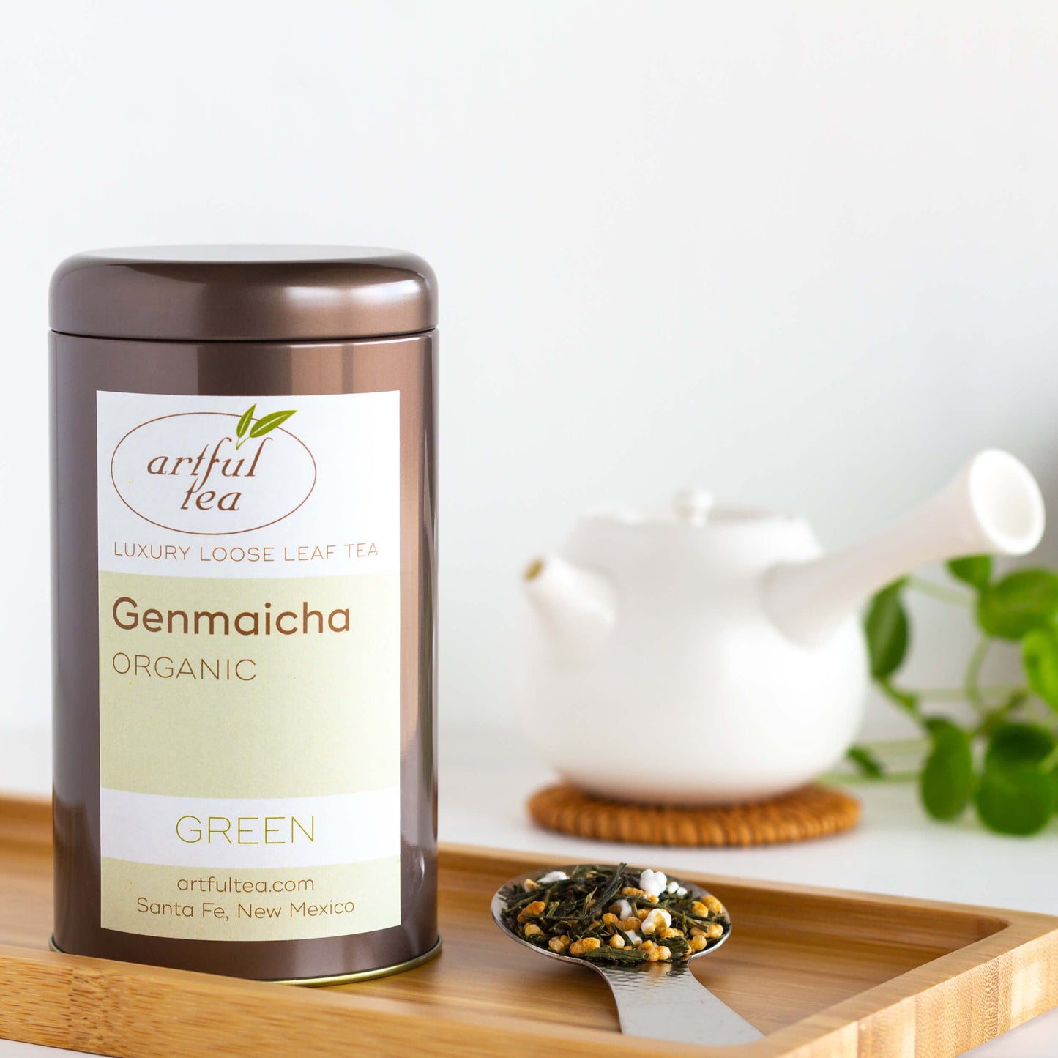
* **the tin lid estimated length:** 3.1 inches
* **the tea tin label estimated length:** 4.4 inches
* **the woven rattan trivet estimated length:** 3.8 inches
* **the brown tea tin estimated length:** 6.0 inches
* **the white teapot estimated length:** 6.6 inches
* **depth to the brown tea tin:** 20.3 inches
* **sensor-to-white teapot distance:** 29.8 inches
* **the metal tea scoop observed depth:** 20.5 inches
